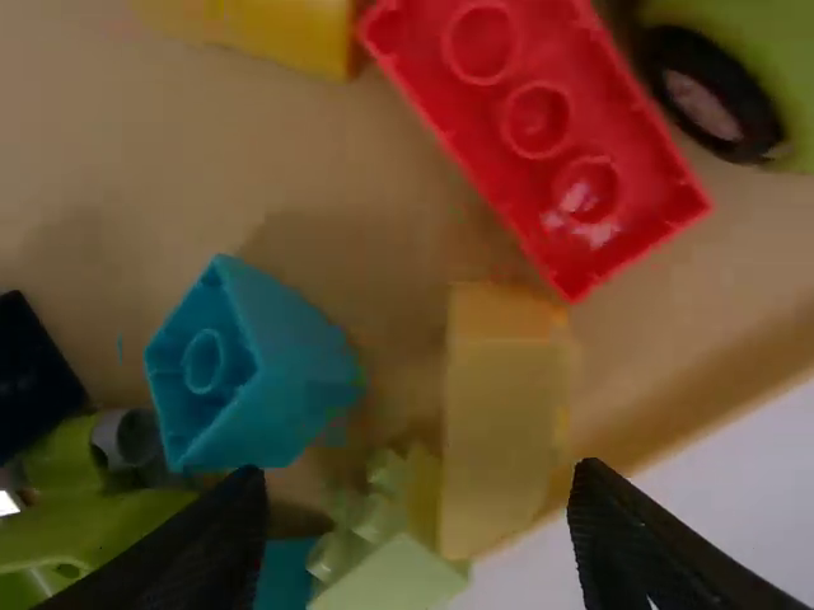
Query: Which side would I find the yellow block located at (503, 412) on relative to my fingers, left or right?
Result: right
